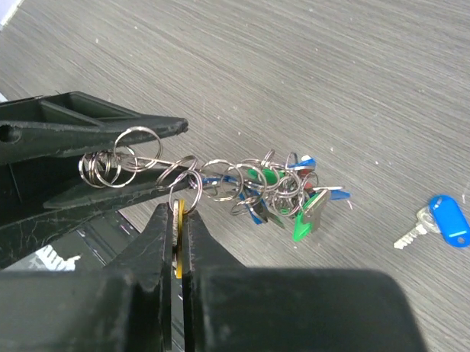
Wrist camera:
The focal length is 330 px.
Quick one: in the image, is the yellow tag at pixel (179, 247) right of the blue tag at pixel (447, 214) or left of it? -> left
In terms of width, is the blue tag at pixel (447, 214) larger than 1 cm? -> yes
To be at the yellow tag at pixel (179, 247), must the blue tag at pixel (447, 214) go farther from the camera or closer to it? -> closer
